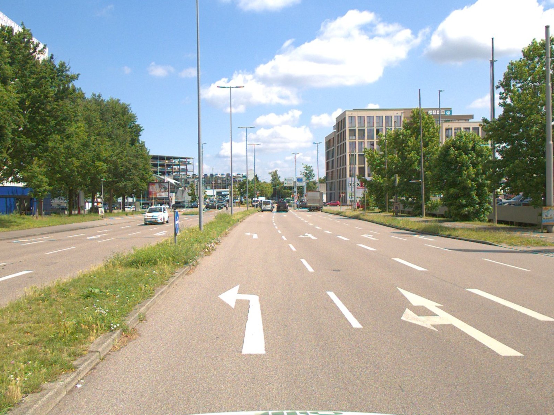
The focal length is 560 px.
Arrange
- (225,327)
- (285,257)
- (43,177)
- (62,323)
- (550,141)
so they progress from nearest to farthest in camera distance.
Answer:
(62,323)
(225,327)
(285,257)
(550,141)
(43,177)

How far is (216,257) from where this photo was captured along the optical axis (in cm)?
1639

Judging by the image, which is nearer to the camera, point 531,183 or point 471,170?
point 531,183

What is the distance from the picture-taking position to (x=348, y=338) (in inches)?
261

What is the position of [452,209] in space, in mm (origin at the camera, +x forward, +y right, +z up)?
(43453, 13577, -143)

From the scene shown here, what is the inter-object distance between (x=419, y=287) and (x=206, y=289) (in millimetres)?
4127

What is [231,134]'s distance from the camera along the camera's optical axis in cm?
5328

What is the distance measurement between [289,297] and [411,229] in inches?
1099

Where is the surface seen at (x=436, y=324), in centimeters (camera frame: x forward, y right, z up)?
(753, 214, -150)

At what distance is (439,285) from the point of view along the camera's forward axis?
11.3m

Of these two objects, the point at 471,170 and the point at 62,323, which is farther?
the point at 471,170

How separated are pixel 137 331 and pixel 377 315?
11.0 feet

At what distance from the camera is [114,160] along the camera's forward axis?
7283 centimetres

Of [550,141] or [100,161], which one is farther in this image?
[100,161]

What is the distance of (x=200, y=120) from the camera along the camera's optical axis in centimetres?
2595

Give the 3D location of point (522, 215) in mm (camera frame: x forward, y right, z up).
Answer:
(46021, 20079, -654)

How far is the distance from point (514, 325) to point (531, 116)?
2497cm

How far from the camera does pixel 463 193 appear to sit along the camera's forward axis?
141 feet

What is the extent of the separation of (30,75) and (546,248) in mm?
33720

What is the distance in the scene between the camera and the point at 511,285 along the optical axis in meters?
11.6

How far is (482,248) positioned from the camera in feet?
69.6

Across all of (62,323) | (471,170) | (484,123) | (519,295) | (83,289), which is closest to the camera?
(62,323)

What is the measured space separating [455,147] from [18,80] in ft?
109
